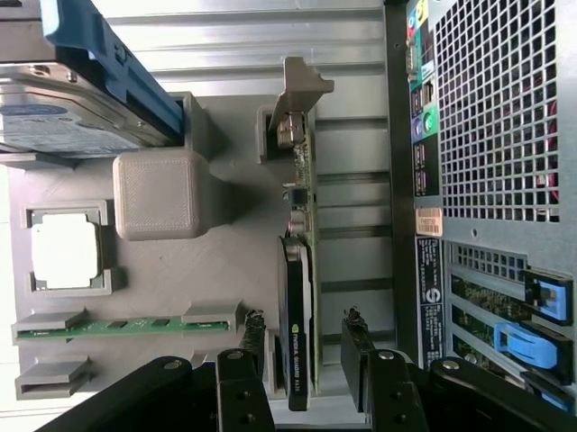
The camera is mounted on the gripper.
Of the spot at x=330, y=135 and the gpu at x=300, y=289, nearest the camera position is the gpu at x=300, y=289.
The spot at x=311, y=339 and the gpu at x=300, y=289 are 0.027 meters apart.
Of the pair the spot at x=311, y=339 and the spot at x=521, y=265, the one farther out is the spot at x=311, y=339.
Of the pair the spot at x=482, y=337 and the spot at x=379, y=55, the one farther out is the spot at x=379, y=55.
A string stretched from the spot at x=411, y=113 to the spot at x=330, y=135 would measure 0.057 meters.
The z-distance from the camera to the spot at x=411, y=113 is 0.239 meters.
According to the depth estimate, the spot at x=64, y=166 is 0.241 meters from the camera.
